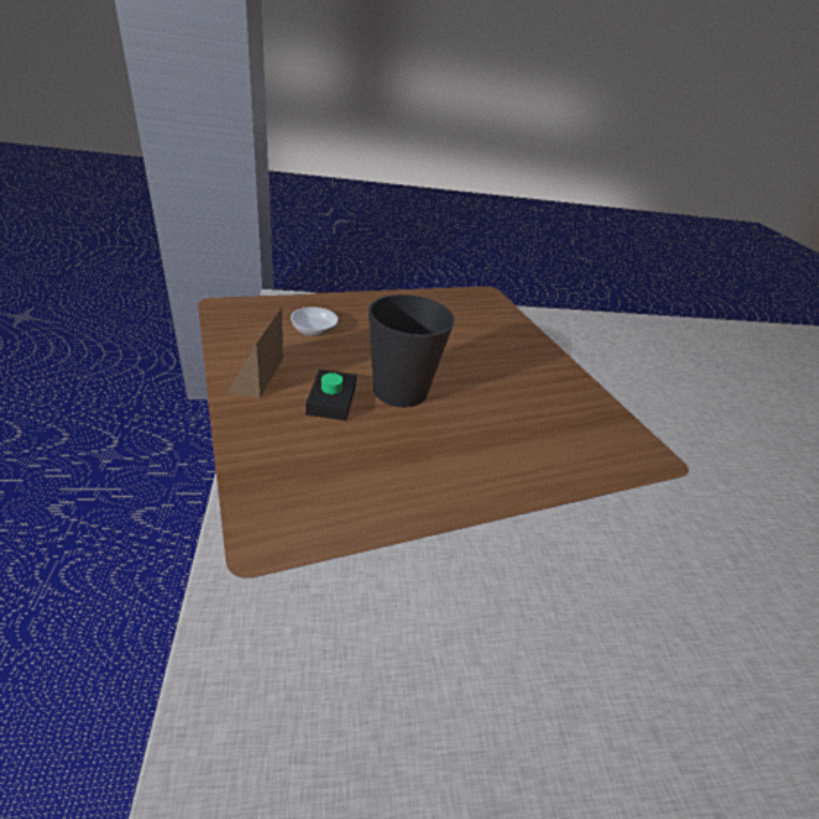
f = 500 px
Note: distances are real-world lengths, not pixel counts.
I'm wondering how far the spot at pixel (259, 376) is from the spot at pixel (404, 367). ~5.6 inches.
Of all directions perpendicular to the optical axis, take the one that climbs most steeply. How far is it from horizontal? ~52°.
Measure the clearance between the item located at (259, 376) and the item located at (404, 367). ~3.8 inches.
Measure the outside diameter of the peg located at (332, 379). ~0.8 inches.
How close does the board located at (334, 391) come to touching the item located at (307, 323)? ~3.3 inches.
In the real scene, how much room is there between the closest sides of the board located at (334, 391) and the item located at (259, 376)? ~1.9 inches.
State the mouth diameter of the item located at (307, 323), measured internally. ~2.1 inches.
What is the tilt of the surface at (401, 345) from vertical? ~8°.
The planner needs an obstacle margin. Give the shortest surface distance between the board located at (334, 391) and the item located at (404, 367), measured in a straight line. ~0.6 inches.
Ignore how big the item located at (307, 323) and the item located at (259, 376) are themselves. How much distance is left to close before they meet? ~1.9 inches.
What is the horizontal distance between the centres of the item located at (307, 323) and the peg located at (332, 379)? ~5.7 inches.
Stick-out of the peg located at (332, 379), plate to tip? ~0.4 inches.
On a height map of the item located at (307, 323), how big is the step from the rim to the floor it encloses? ~0.4 inches.
